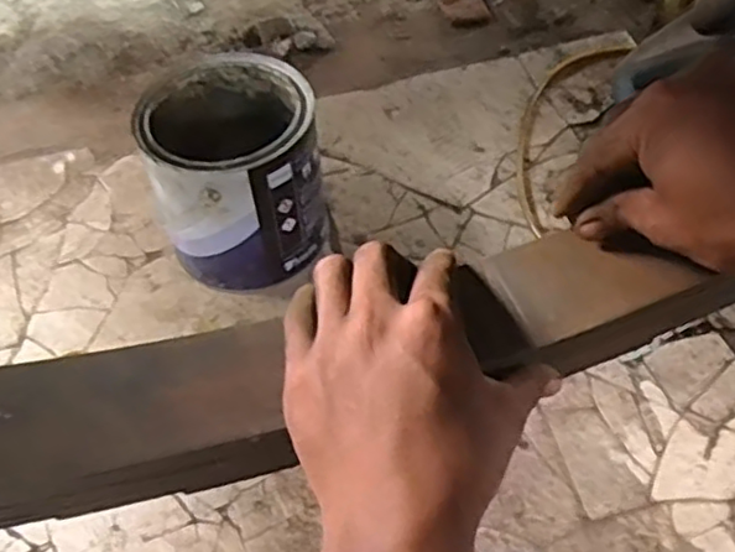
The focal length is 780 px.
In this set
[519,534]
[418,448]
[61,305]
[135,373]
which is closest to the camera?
[418,448]

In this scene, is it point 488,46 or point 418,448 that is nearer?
point 418,448

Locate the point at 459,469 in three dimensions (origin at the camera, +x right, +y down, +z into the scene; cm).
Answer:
(3.5, 7.4, 29.9)

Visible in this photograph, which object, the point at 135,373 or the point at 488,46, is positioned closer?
the point at 135,373

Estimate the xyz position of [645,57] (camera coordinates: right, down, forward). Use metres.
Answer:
(0.270, -0.212, 0.755)

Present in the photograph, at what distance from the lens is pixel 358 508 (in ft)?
0.97

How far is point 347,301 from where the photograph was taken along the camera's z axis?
343 millimetres

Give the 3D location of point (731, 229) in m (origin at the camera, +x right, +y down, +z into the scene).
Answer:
(0.146, -0.019, 0.312)

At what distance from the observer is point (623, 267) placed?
39.4 cm

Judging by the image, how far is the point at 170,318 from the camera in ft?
2.21

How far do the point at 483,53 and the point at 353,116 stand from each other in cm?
17.7

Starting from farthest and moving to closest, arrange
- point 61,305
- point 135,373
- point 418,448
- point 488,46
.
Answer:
point 488,46 > point 61,305 > point 135,373 > point 418,448

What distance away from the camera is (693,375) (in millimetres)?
639

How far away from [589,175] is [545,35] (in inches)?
22.30

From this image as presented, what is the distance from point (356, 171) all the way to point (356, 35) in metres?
0.21

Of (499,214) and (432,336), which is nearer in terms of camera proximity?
(432,336)

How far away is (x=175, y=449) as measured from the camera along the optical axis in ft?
1.07

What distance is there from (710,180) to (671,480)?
0.34 metres

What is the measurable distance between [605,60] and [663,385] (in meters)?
0.38

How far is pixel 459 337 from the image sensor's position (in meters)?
0.32

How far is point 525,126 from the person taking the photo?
0.80 meters

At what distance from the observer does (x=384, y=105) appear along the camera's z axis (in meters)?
0.82

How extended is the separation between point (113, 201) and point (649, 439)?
1.739 ft
